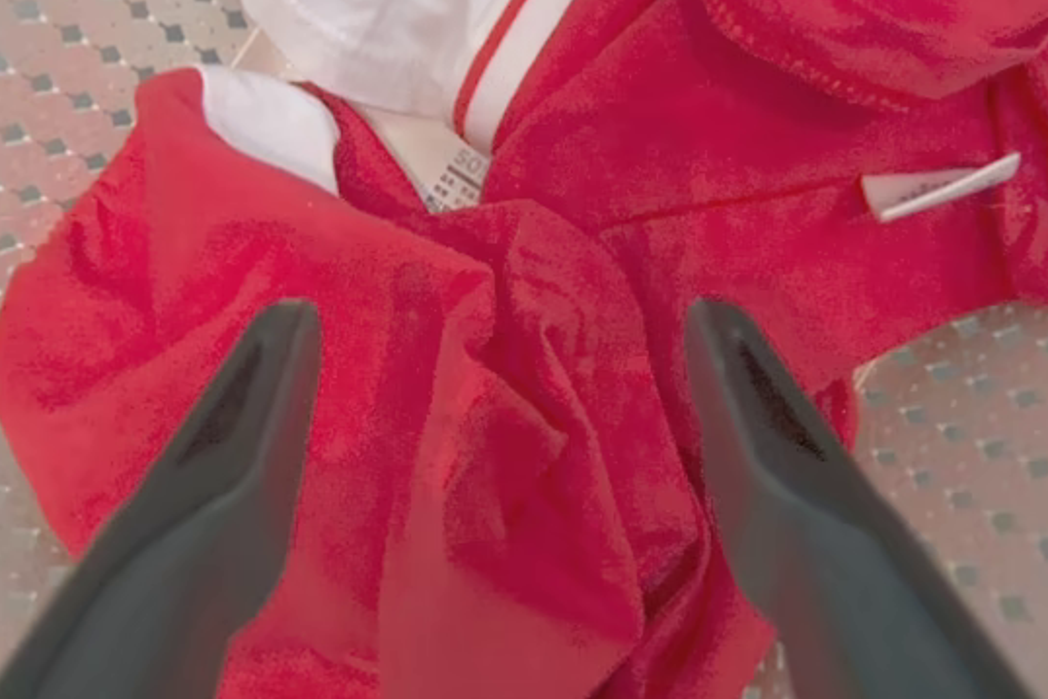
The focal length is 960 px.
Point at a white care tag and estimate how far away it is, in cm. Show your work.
Pixel: (902, 195)
Endpoints: (868, 200), (1010, 177)
Apparent size = √((1010 - 868)² + (200 - 177)²) = 144 px
Real size ≈ 2.7 cm
Distance = focal length × real size / apparent size = 960 × 2.7 / 144 = 18.0 cm
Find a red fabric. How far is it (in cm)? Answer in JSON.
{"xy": [497, 653], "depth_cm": 14.9}
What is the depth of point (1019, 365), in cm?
18.7
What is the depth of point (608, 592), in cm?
15.6
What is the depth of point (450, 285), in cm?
17.0
